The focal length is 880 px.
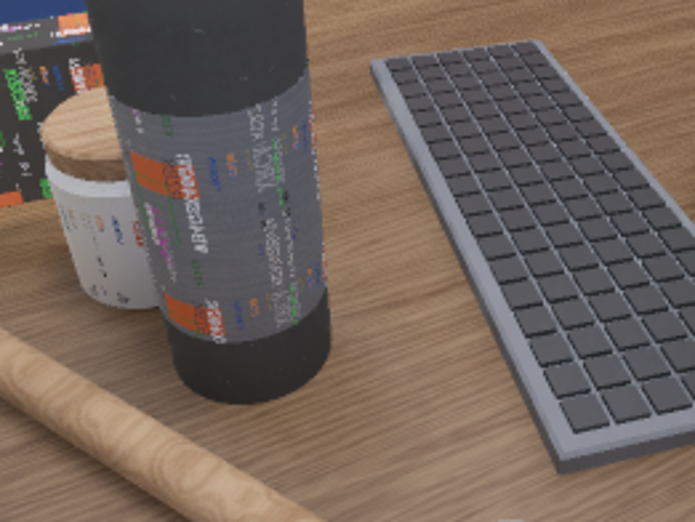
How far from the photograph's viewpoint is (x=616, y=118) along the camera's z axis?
1.884 ft

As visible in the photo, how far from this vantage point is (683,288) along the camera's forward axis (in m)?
0.420

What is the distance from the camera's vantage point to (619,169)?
0.501m

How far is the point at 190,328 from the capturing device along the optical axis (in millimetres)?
379

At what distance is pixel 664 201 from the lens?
47.4cm

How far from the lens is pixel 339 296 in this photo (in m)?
0.455

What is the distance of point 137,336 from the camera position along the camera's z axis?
1.446ft

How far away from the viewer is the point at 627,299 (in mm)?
420

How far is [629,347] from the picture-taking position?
394 mm
